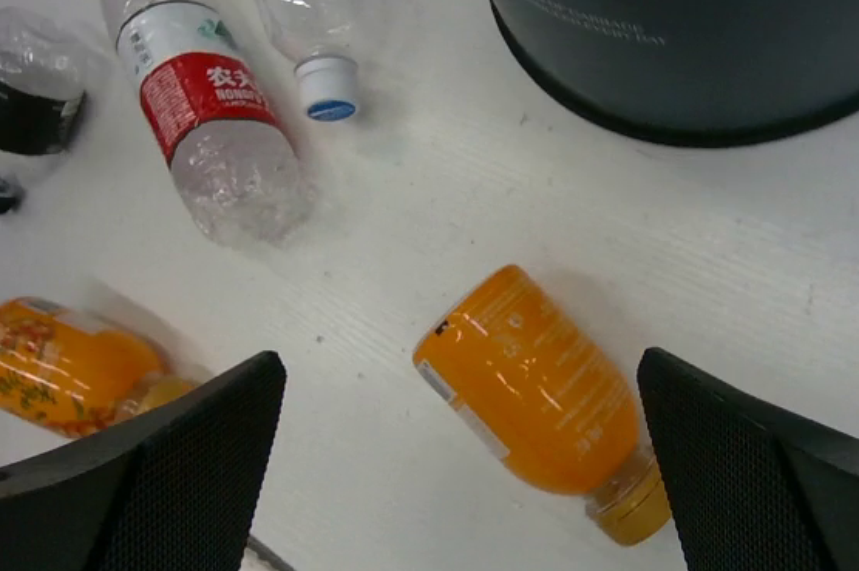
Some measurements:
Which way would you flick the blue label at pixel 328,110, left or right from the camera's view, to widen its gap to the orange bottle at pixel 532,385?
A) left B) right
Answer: A
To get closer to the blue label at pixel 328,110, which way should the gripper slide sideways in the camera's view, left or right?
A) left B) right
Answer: A
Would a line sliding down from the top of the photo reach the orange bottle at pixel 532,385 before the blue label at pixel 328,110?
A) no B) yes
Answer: A
